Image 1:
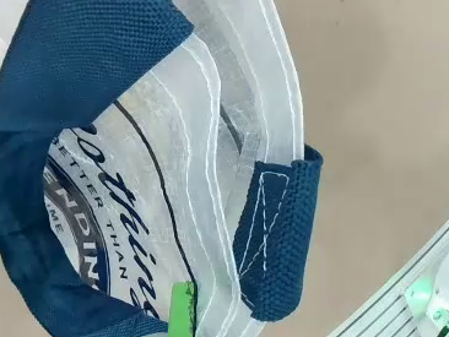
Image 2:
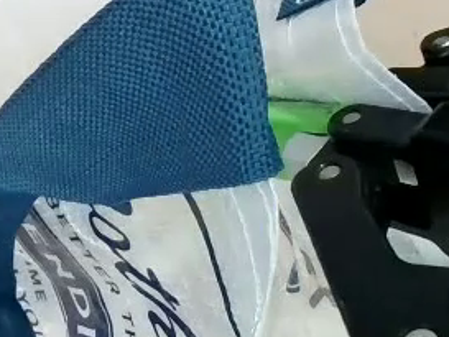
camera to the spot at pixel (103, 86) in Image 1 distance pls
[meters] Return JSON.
{"estimate_m": 0.130}
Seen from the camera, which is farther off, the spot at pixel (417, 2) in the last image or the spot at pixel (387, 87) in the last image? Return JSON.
{"estimate": "spot at pixel (417, 2) in the last image"}
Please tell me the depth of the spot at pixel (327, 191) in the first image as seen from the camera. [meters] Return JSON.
{"estimate_m": 0.437}
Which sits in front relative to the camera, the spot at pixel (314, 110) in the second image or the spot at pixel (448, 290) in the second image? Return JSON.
{"estimate": "spot at pixel (448, 290) in the second image"}
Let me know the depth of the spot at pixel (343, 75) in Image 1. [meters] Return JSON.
{"estimate_m": 0.432}
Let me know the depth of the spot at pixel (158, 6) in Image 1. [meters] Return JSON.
{"estimate_m": 0.100}
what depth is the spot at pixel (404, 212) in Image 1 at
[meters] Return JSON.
{"estimate_m": 0.480}
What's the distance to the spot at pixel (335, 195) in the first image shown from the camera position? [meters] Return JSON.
{"estimate_m": 0.442}
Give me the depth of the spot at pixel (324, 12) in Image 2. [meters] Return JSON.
{"estimate_m": 0.126}
